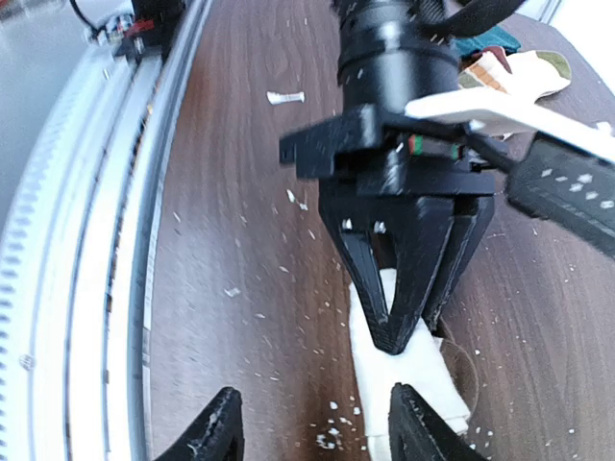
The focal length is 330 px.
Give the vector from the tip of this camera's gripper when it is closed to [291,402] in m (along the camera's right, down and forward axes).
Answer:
(-0.012, 0.039, 0.066)

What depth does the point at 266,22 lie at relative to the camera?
332 mm

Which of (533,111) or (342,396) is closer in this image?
(533,111)

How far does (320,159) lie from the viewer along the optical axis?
118 mm

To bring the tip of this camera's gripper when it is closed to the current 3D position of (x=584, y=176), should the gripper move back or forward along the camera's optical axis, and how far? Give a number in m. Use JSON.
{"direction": "back", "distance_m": 0.028}

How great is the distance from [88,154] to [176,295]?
15.0cm

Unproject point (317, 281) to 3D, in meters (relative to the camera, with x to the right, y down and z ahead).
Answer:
(0.003, 0.032, 0.192)

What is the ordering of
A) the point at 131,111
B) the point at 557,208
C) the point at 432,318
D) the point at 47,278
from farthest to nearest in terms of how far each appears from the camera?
the point at 131,111 > the point at 47,278 > the point at 432,318 > the point at 557,208

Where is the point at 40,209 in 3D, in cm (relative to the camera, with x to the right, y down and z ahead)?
(-21.0, -1.4, 19.2)

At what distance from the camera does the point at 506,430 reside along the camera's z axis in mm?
153

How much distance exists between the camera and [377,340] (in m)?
0.148

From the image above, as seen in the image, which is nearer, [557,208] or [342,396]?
[557,208]

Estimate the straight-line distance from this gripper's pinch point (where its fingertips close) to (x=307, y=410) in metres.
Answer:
0.078

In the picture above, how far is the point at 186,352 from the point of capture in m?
0.165

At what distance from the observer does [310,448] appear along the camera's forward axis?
147 millimetres

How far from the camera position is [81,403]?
5.49 inches

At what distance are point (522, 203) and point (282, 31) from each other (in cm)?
33.6

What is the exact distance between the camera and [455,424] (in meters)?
0.116

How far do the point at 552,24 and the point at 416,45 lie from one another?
2.503 feet

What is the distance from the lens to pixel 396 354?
142 mm

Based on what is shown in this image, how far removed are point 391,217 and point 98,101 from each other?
11.41 inches

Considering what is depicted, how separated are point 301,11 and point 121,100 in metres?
0.249

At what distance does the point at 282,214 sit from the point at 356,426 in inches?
5.39

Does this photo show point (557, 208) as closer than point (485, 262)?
Yes

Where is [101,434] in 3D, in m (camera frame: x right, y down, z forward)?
(-0.120, 0.118, 0.134)

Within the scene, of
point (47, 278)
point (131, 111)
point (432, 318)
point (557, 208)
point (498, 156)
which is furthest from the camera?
point (131, 111)

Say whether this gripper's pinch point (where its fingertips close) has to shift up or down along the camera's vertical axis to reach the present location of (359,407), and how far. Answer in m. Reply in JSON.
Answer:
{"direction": "down", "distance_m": 0.043}
